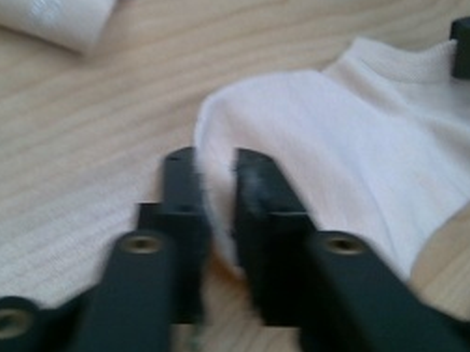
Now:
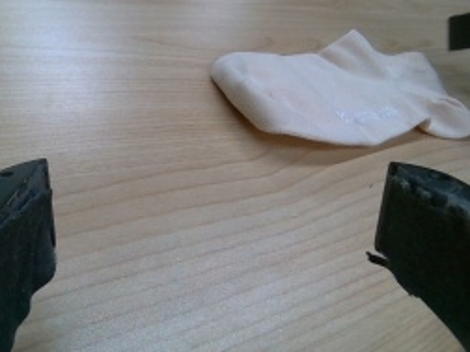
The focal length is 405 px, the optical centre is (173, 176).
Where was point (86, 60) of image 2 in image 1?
out of view
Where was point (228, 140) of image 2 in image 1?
out of view
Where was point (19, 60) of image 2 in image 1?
out of view
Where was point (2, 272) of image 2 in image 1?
on the gripper
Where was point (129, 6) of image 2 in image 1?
out of view
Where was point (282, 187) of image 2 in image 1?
out of view
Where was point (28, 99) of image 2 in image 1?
out of view
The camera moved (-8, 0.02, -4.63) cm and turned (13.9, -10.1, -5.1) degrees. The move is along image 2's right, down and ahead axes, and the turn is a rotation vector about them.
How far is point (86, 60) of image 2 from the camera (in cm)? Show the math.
In image 1: out of view, so can't triangulate
Estimated depth ≈ 19.8 cm
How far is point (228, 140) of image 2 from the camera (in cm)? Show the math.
In image 1: out of view, so can't triangulate
Estimated depth ≈ 18.4 cm
